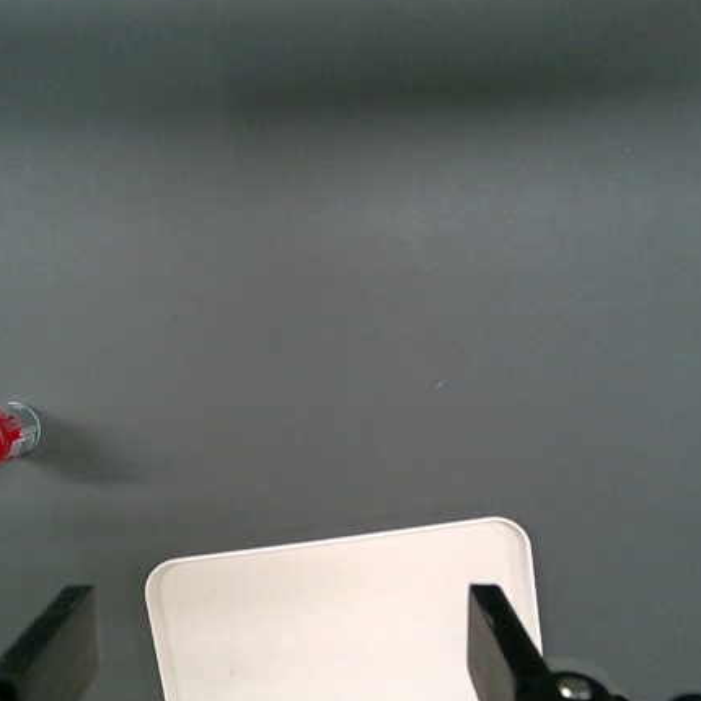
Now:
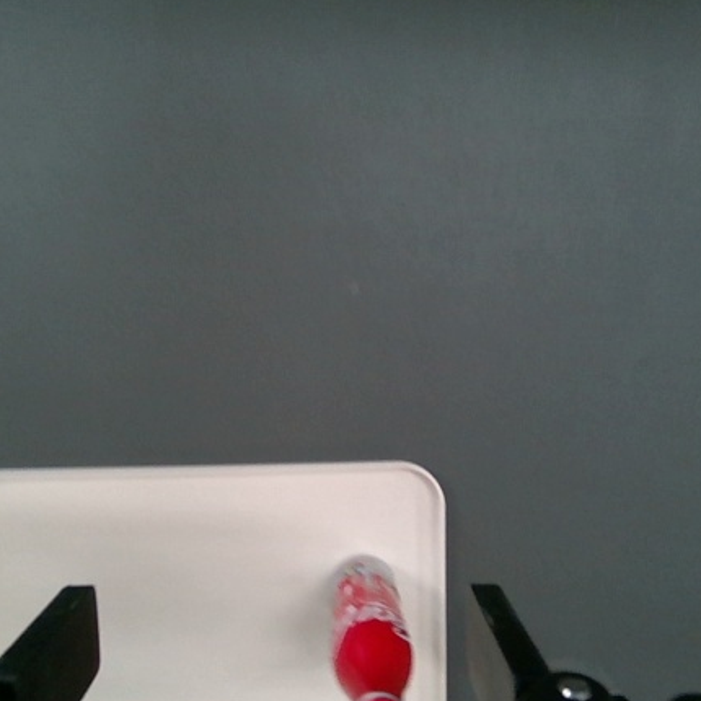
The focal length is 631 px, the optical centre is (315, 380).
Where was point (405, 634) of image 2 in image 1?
hidden
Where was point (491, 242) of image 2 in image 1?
[548, 331]
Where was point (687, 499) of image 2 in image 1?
out of view
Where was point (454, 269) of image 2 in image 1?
[520, 357]
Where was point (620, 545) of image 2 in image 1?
[682, 566]
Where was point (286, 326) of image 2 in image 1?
[387, 418]
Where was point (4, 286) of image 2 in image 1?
[157, 410]
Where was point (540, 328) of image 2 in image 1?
[596, 396]
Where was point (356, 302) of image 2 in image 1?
[442, 392]
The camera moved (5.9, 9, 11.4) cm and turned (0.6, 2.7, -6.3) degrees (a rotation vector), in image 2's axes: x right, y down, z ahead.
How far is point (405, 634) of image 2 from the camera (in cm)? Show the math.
In image 1: hidden, so can't triangulate
Depth ≈ 38.9 cm
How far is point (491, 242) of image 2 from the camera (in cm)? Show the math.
In image 1: (548, 331)
Lens distortion: small
Corrected for the turn = (548, 331) rotated by (-0.6, -2.7, 6.3) degrees = (518, 362)
Disparity in y = 362 - 242 = 120 px
Pixels from centre = 362 - 380 = -18 px
Depth = (focal length × move down - pixels from centre × move ahead) / disparity = (631 × 9 - (-18) × 11.4) / 120 = (5679 - (-205.2)) / 120 = 5884.2 / 120 = 49.0 cm
